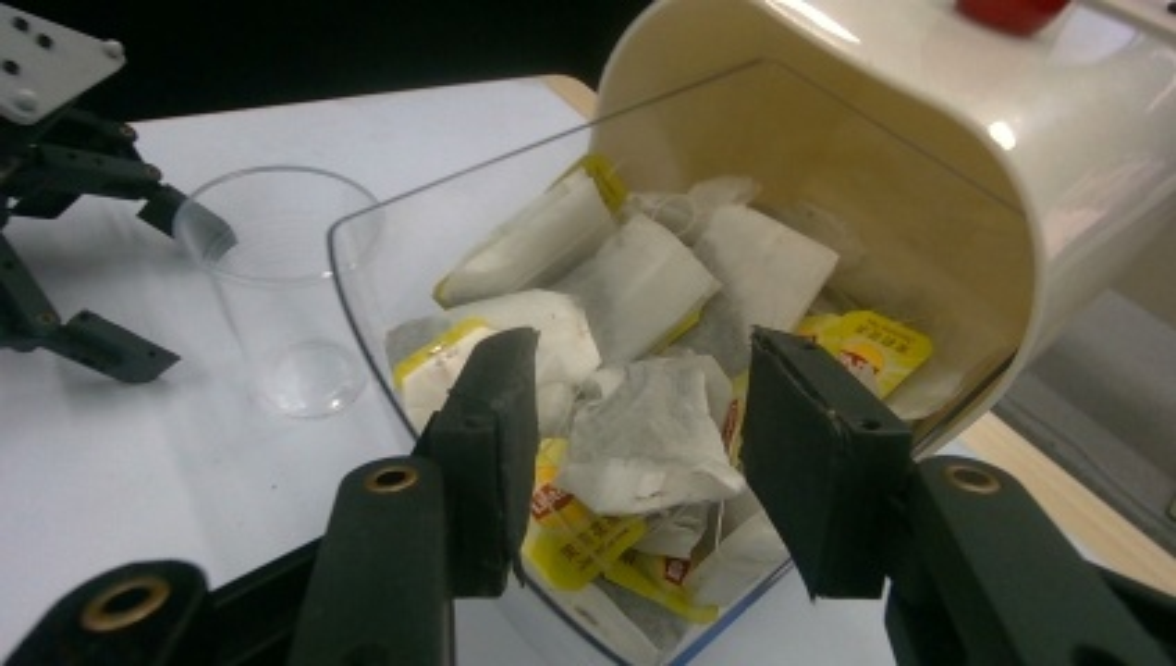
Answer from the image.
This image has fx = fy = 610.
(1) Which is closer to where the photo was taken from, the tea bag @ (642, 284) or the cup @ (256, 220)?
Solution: The tea bag.
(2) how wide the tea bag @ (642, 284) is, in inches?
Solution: About 1.4 in.
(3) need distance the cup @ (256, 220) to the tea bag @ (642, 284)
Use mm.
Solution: About 168 mm.
